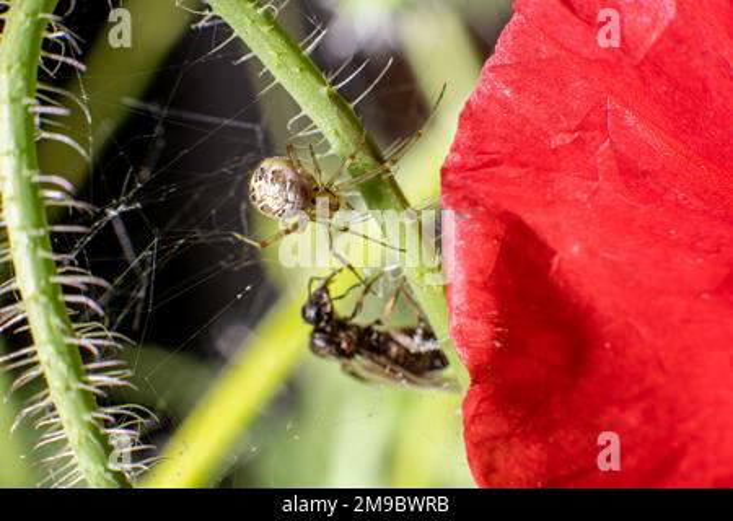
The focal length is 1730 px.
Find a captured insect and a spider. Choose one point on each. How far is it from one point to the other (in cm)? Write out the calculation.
Captured insect: pixel (375, 342), depth ~ 7.7 cm
Spider: pixel (311, 189), depth ~ 7.2 cm
Difference in the image plane ~ 0.7 cm
Depth difference = 7.7 - 7.2 = 0.5 cm
Distance = sqrt(difference in the image plane**2 + depth difference**2) = sqrt(0.7**2 + 0.5**2) = 0.9 cm
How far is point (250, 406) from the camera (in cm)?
9.3
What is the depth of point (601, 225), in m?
0.060
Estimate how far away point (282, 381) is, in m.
0.095
